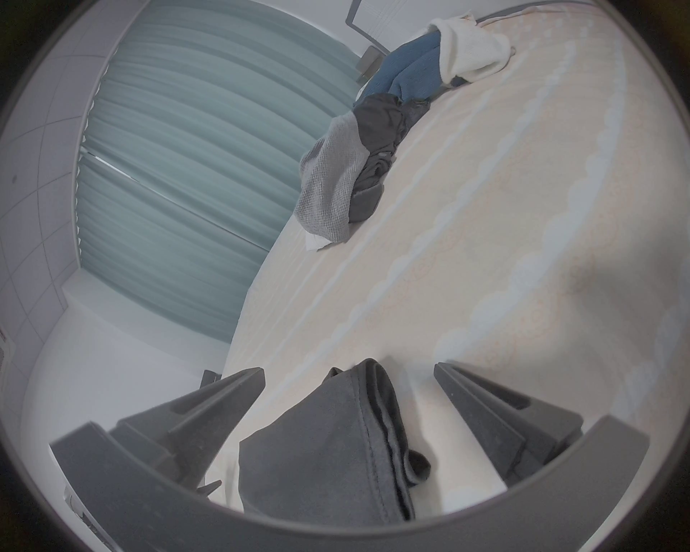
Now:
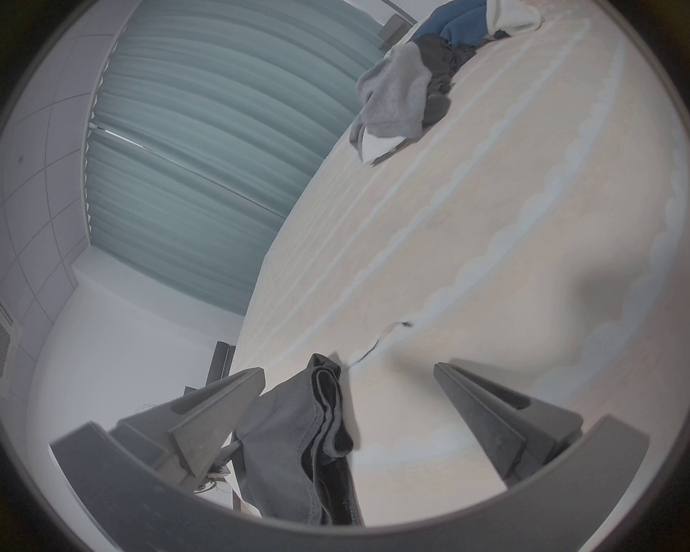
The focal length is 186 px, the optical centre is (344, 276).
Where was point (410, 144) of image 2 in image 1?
[340, 243]
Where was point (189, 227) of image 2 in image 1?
[174, 257]
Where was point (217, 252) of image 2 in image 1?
[202, 282]
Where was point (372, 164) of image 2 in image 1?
[317, 247]
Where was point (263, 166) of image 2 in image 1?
[245, 202]
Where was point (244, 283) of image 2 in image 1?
[229, 312]
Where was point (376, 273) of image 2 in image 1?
[293, 382]
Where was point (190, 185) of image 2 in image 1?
[176, 217]
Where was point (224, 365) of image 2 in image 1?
hidden
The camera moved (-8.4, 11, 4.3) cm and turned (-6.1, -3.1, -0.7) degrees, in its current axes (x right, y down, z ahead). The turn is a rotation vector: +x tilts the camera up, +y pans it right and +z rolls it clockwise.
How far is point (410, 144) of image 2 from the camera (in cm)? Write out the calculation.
In image 1: (340, 243)
Lens distortion: too large to triangulate
Depth: about 22.0 cm
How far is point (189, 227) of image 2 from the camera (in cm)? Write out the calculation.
In image 1: (174, 257)
Lens distortion: too large to triangulate
Depth: about 142.9 cm
